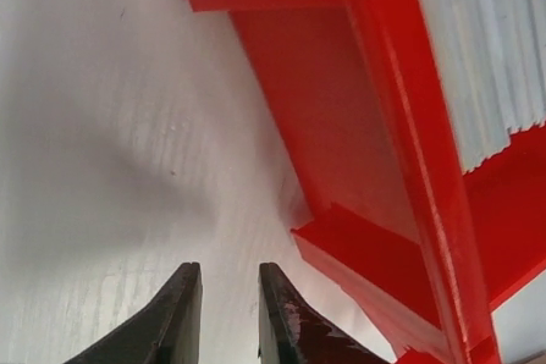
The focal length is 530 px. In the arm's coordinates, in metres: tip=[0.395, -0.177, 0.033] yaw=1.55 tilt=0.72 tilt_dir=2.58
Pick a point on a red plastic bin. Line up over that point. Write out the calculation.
Red plastic bin: at (430, 237)
Going straight down, the gripper lands at: (199, 248)
Offset right in the image ≈ 0.017 m
Offset up in the image ≈ 0.025 m
Image right, in the arm's axes = (cos(yaw), sin(yaw)) = (cos(1.55), sin(1.55)) = (0.021, 1.000)
Image up, in the arm's axes = (-sin(yaw), cos(yaw)) = (-1.000, 0.021)
Move = offset right · image right + offset up · image up = 0.017 · (0.021, 1.000) + 0.025 · (-1.000, 0.021) = (-0.025, 0.018) m
New position = tip + move = (0.395, -0.177) + (-0.025, 0.018) = (0.370, -0.159) m
Length of the move = √((-0.025)² + 0.018²) = 0.031 m
Lined up before the move (within 0.02 m)? 0.031 ≥ 0.02, so no
